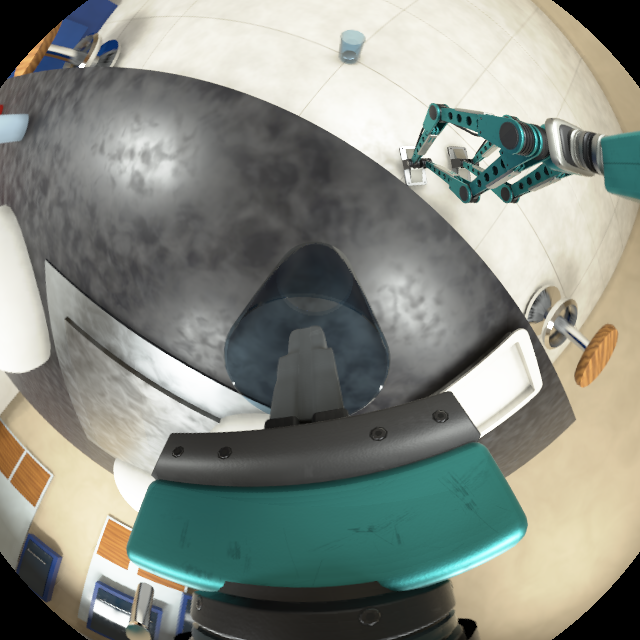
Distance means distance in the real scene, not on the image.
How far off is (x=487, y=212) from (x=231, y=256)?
1.421 m

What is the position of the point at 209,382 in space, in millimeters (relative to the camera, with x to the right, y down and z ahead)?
(-191, 108, 373)

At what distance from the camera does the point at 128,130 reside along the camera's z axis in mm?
177

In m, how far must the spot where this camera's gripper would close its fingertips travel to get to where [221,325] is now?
0.221

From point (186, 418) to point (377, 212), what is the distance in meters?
0.505

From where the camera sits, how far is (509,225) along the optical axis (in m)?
1.054

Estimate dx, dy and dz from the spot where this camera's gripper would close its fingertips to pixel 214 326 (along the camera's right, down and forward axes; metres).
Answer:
(-0.149, -0.007, 0.174)

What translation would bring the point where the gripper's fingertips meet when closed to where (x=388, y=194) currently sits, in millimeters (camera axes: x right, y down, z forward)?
(85, -160, 86)

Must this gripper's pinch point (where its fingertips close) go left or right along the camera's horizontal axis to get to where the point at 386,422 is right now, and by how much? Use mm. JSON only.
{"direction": "right", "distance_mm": 24}

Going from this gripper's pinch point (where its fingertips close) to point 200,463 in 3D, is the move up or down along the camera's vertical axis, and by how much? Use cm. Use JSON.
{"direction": "down", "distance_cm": 2.4}

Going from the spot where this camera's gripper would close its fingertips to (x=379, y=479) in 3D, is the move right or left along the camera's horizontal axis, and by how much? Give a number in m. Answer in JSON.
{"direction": "right", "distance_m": 0.019}

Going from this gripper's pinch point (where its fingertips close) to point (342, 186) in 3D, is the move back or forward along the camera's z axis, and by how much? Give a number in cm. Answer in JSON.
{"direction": "forward", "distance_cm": 8.4}

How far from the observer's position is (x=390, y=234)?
26.2 centimetres

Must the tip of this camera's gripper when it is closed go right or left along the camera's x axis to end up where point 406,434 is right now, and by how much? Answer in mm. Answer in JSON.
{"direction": "right", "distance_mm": 28}

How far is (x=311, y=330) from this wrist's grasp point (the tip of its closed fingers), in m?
0.017

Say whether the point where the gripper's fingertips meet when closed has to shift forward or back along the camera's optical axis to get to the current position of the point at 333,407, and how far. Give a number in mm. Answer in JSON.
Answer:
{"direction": "back", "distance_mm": 72}

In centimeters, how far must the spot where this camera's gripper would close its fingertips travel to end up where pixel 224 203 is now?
21.0

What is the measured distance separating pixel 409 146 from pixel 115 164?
1.184 metres

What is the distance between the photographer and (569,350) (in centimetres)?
145.4

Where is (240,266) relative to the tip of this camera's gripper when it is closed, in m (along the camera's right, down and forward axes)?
(-0.094, -0.084, 0.131)
